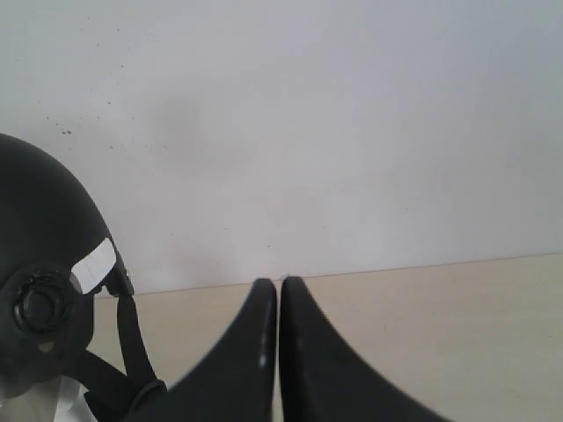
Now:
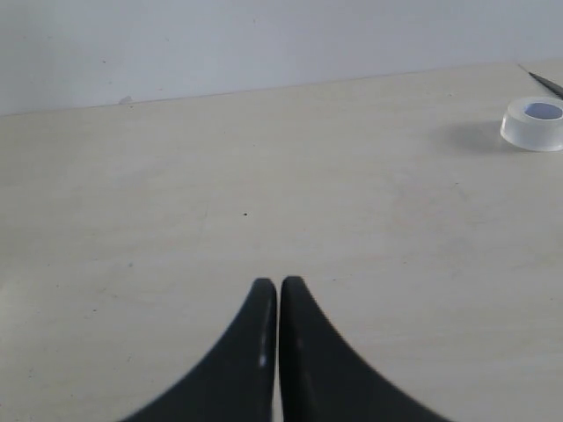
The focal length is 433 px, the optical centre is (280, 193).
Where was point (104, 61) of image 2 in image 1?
[267, 251]
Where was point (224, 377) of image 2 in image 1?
on the gripper
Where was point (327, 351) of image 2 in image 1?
on the gripper
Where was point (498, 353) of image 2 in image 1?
out of view
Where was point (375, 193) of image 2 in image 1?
out of view
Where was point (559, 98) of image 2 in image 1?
out of view
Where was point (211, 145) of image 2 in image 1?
[371, 347]
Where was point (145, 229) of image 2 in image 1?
out of view
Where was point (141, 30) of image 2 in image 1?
[300, 226]
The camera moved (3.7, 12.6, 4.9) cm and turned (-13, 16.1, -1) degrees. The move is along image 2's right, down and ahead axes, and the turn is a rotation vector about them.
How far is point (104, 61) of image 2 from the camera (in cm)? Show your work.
Match in image 1: (267, 251)
Lens distortion: small
Corrected for the turn = (267, 251) rotated by (13, -16.1, 1) degrees = (140, 151)
Shift in y = 151 - 61 = 90 px
Pixels from centre = 151 - 193 = -42 px
Depth = (focal length * move down - pixels from centre * move ahead) / shift = (433 * 12.6 - (-42) * 4.9) / 90 = (5455.8 - (-205.8)) / 90 = 5661.6 / 90 = 62.9 cm
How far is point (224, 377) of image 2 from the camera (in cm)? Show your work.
Match in image 1: it moves with the camera, so can't triangulate
Estimated depth ~ 7.1 cm
